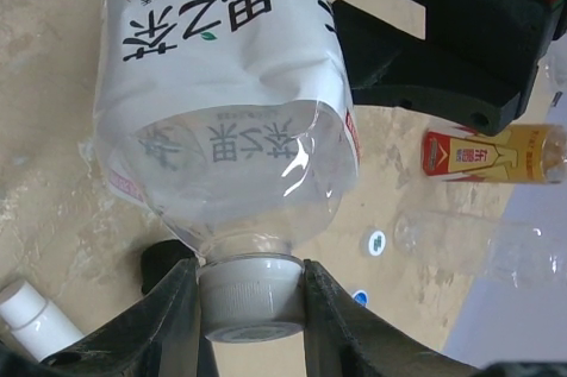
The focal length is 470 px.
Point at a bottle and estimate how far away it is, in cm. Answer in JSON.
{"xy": [511, 252], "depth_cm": 44.7}
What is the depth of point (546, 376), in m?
0.033
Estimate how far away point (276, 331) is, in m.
0.128
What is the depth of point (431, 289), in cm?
62.9
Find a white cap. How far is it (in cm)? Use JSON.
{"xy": [37, 321], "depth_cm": 30.0}
